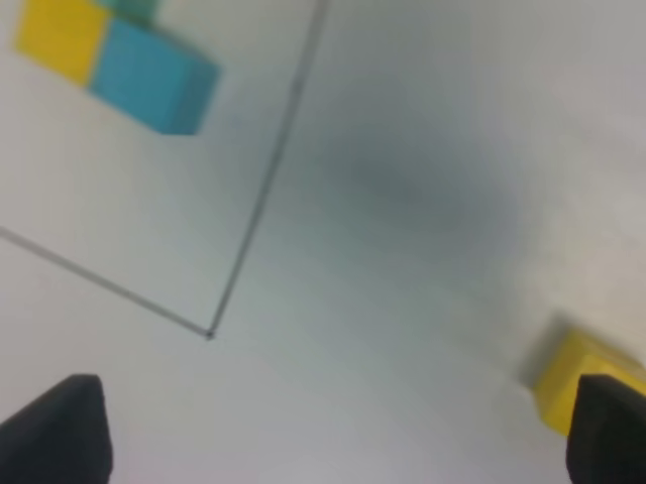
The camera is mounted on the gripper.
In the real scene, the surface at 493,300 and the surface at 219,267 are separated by 5.8 in, point to point.
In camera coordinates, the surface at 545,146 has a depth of 11.3 in.
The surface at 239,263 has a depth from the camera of 13.4 in.
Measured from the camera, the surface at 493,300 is 12.3 in away.
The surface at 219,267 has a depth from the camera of 13.6 in.
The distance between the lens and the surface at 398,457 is 13.6 in.
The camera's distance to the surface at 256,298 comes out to 13.5 in.
